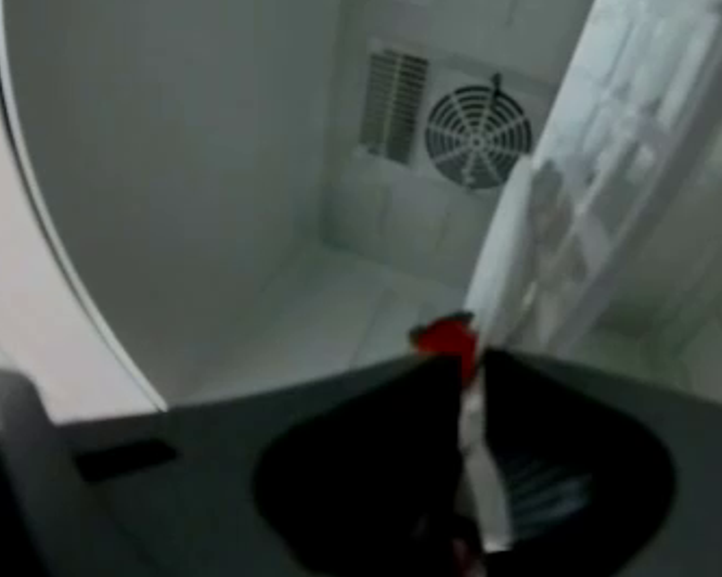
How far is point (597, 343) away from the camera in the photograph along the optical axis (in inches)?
11.30

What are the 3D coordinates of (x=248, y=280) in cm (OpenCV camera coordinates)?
(-9.0, -0.4, 27.4)

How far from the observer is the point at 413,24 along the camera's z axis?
0.580 ft

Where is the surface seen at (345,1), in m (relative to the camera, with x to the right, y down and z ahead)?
(-0.025, -0.199, 0.182)

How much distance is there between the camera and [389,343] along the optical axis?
291 millimetres

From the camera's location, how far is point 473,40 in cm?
16.7

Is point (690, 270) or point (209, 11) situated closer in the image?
point (209, 11)

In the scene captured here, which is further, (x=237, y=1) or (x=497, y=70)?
(x=497, y=70)

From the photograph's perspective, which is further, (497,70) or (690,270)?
(690,270)

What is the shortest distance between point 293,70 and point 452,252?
0.204m

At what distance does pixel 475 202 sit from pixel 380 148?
0.302ft

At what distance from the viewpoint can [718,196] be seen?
0.154 metres

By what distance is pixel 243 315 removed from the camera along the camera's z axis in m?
0.285

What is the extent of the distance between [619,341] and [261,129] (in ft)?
1.264

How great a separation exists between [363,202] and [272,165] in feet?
0.306

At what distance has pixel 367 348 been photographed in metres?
0.288

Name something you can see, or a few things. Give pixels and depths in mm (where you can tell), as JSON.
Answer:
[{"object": "plate", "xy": [514, 248]}, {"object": "white wire shelf", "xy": [701, 16]}, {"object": "round fan vent", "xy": [480, 131], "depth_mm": 202}]

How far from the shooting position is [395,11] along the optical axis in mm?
175
